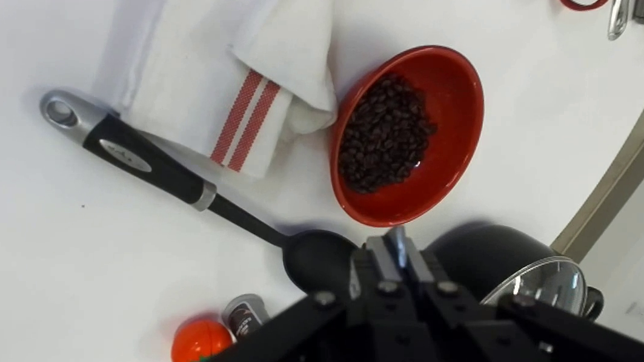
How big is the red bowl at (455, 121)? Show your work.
Actual span ≈ 16.1 cm
Edges: (373, 226), (436, 46)
Span in the image = √((436 - 373)² + (226 - 46)²) = 191 px
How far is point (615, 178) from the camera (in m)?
2.165
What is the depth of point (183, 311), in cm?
42.9
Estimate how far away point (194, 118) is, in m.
0.325
